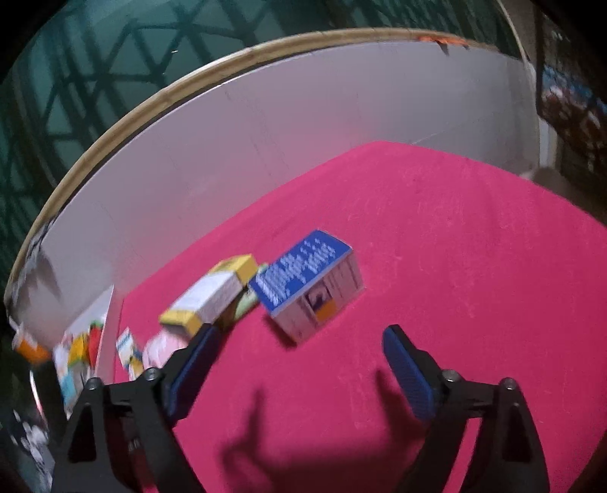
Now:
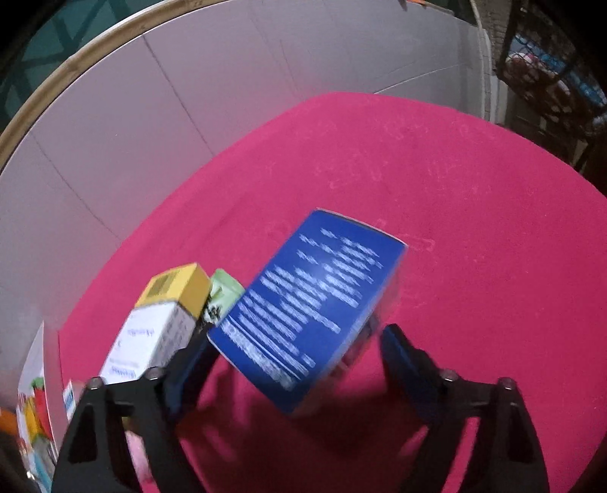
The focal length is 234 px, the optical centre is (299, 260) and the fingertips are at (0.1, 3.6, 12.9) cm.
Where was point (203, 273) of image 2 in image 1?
[254, 262]
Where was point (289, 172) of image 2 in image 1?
[325, 205]
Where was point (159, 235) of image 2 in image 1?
[228, 237]
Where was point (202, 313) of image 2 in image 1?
[248, 283]
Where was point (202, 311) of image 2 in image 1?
[248, 283]
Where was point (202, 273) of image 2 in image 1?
[252, 262]
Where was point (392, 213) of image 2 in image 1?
[379, 238]
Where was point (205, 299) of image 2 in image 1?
[251, 276]
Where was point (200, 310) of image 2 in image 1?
[246, 281]
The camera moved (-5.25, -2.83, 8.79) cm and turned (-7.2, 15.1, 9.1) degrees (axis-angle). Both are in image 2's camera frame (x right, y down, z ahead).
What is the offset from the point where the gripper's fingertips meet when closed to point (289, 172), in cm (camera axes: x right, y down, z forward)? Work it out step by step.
In image 1: (325, 205)
Lens distortion: small
Without the rotation = (325, 205) rotated by (7.2, -15.1, -9.1) degrees = (251, 173)
Disparity in x = 251 - 289 = -38 px
Pixels from centre = 251 - 299 = -48 px
Depth = (focal length * move right - pixels from centre * move ahead) / disparity = (234 * (-5.25) - (-48) * 8.79) / (-38) = (-1228.5 - (-421.92)) / (-38) = -806.58 / (-38) = 21.2 cm
Right of the camera ≈ -1.0 cm
Down from the camera ≈ -8.5 cm
From the fingertips = (right, down, depth) - fingertips = (-1.0, -8.5, 21.2) - (0.1, 3.6, 12.9) = (-1.1, -12.1, 8.3) cm
Between the fingers? no
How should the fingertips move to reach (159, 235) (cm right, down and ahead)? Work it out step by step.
In image 1: (228, 237)
Lens distortion: too large to triangulate
Depth ≈ 23.7 cm
Right of the camera ≈ -16.4 cm
Down from the camera ≈ -2.9 cm
From the fingertips = (right, down, depth) - fingertips = (-16.4, -2.9, 23.7) - (0.1, 3.6, 12.9) = (-16.5, -6.5, 10.8) cm
Between the fingers? no
